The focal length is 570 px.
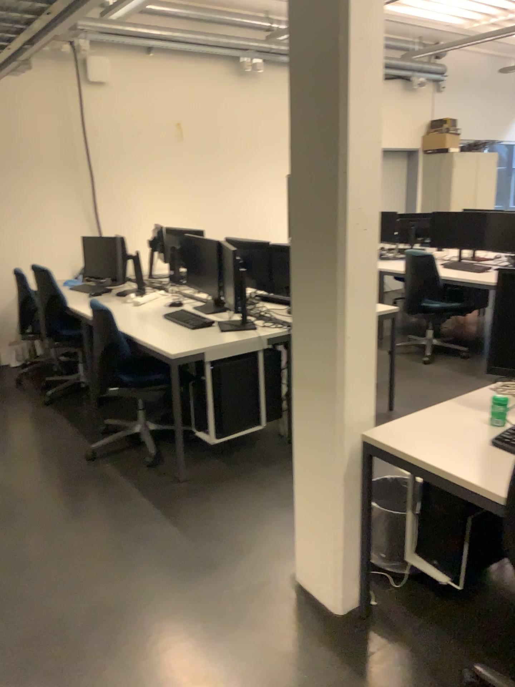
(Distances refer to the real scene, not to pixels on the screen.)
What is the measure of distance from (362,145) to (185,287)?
306 cm

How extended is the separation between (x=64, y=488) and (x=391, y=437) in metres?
1.94

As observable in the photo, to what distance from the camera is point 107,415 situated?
13.1ft

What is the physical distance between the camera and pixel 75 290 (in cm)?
454

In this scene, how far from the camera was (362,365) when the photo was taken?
1.87 meters

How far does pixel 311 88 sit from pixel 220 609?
6.08 ft

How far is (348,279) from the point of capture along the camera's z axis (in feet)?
5.92

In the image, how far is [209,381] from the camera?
320 cm

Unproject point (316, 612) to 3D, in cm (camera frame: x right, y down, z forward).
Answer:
(22, 103, 214)

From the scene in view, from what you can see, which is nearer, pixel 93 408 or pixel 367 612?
pixel 367 612

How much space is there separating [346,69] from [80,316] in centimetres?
310

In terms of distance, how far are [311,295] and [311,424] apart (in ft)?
1.55

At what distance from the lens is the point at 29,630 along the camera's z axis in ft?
6.84

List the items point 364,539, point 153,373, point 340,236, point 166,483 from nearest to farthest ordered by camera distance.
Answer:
1. point 340,236
2. point 364,539
3. point 166,483
4. point 153,373

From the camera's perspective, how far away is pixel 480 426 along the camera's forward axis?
6.36ft

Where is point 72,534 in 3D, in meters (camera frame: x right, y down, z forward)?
(-0.85, 0.91, 2.65)

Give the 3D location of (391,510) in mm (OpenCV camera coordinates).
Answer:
(537, 690, 2281)

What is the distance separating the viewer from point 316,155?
1806mm

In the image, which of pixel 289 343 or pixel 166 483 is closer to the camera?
pixel 289 343

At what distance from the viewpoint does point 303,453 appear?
2135mm

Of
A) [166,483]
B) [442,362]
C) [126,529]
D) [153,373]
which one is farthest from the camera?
[442,362]

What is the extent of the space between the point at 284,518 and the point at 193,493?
0.52 metres

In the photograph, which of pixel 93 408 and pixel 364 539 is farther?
pixel 93 408
